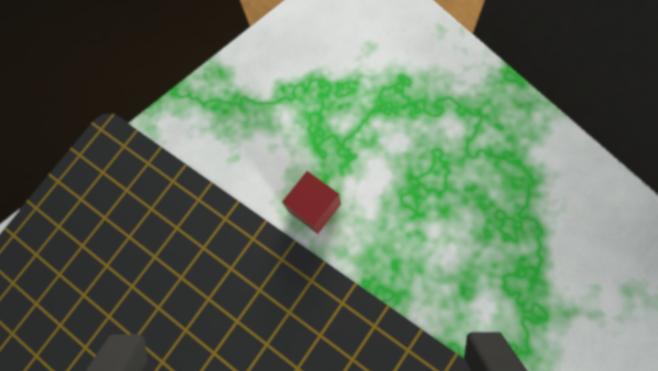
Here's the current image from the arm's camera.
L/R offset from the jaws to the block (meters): right: 0.004
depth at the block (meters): 0.236
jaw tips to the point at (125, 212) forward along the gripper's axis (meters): 0.150
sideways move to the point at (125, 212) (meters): left: 0.103
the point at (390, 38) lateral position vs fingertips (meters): right: 0.051
